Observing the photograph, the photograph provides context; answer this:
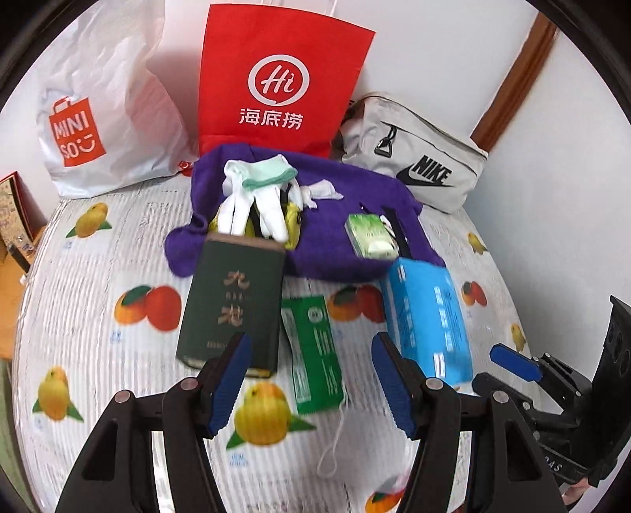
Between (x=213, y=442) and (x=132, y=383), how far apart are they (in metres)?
0.097

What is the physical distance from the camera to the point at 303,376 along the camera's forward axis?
22.6 centimetres

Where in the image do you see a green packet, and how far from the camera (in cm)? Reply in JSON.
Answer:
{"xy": [313, 355], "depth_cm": 23.9}

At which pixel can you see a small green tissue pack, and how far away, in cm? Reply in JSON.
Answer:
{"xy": [370, 236], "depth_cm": 31.2}

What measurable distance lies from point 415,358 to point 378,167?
1.117ft

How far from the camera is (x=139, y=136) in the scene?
0.694 ft

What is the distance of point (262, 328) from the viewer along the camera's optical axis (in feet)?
0.592

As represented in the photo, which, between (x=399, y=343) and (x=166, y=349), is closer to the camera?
(x=166, y=349)

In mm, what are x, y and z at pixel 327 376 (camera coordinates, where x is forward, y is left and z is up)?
(232, -16, -104)

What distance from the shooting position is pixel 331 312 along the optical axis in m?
0.276

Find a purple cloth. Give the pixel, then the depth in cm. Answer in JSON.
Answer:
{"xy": [347, 205], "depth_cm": 37.7}

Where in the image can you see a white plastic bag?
[106, 106]

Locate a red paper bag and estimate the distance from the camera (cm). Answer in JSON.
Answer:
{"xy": [275, 79], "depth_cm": 25.3}

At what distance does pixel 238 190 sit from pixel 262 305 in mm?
143

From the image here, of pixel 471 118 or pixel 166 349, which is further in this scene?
pixel 471 118

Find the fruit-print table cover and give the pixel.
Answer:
(98,315)

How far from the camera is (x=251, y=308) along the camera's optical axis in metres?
0.186

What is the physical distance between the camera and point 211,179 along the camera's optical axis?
289 millimetres

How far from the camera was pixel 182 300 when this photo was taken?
232 mm

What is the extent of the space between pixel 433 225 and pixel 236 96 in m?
0.422

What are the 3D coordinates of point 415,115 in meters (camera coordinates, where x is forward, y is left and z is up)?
(0.350, -0.194, 0.295)

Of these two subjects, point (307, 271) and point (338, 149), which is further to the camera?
point (338, 149)

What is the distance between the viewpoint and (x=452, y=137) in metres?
0.377
